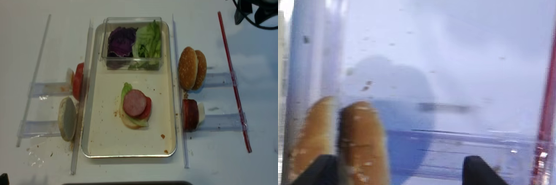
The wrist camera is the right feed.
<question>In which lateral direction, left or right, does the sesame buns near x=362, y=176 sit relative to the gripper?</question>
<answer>Left, judging by the image.</answer>
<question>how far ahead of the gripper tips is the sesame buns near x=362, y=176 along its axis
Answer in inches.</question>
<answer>2.7 in forward.</answer>
